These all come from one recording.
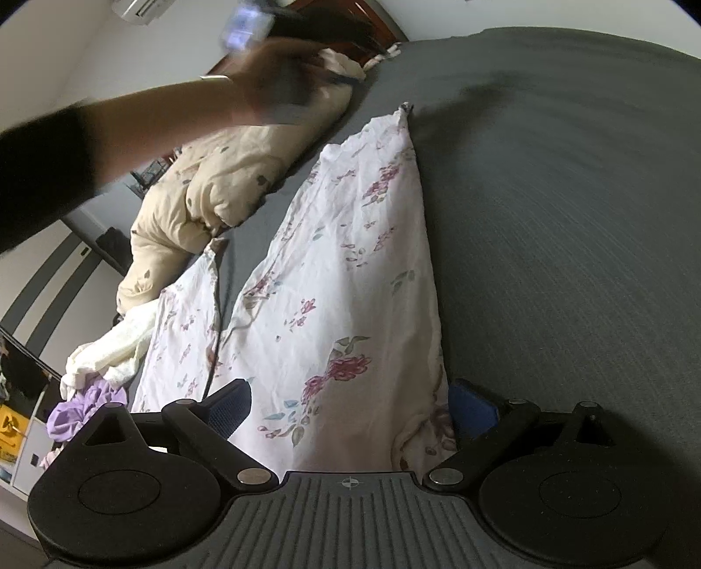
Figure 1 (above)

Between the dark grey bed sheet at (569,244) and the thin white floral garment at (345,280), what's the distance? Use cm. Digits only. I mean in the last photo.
18.2

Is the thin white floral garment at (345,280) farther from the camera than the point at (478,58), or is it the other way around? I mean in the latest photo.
point at (478,58)

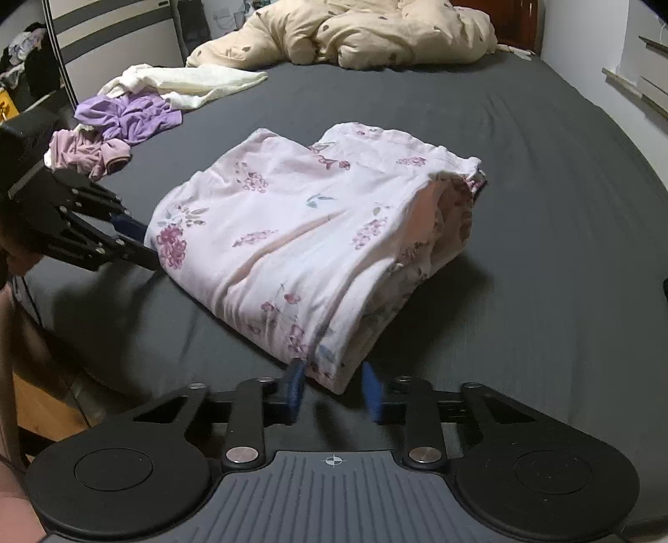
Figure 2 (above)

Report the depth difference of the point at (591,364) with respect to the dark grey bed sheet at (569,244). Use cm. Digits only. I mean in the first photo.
-4.2

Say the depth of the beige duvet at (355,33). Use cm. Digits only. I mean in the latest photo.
55.7

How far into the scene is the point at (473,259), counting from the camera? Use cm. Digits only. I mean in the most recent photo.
24.9

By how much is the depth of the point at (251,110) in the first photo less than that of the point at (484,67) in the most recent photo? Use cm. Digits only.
43.8

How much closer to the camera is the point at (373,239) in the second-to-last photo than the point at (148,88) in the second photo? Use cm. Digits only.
20.1

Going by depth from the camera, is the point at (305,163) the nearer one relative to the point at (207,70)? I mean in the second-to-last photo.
Yep.

